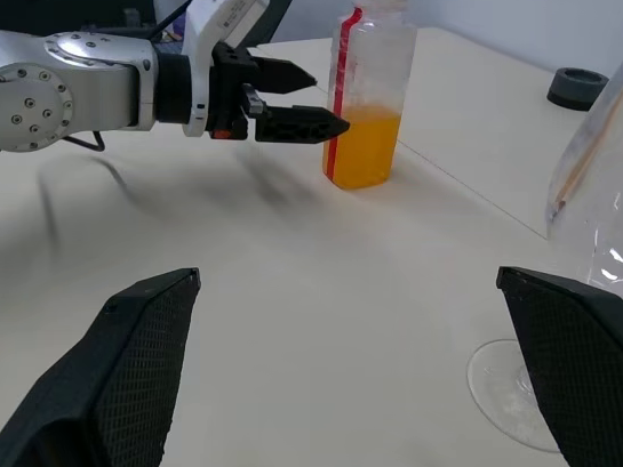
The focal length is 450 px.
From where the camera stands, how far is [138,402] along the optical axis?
0.222 ft

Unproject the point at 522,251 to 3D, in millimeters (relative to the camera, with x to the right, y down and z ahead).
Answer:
(160, 14, 339)

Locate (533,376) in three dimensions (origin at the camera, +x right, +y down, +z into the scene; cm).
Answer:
(4.5, 2.9, 9.0)

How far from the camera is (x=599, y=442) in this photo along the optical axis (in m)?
0.069

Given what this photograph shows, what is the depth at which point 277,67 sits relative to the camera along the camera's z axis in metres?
0.365

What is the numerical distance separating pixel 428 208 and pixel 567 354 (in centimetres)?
30.6

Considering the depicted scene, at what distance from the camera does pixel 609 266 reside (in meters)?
0.164

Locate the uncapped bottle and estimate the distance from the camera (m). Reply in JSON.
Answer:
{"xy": [369, 91], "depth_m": 0.351}

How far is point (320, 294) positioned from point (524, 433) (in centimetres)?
13.5

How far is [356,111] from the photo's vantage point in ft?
1.169

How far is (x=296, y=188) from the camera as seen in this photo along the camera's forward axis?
1.263 ft

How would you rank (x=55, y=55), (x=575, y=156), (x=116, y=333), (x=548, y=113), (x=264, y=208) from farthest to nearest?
(x=548, y=113)
(x=264, y=208)
(x=55, y=55)
(x=575, y=156)
(x=116, y=333)

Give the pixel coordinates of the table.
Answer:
(288, 343)

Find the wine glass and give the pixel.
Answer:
(613,240)

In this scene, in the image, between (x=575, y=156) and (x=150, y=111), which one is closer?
(x=575, y=156)

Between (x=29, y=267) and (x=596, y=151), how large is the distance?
31.8cm

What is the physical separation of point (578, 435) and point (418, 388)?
172mm

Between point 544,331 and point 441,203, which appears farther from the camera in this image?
point 441,203

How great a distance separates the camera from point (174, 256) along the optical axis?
1.002 feet

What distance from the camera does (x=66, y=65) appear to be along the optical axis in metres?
0.275
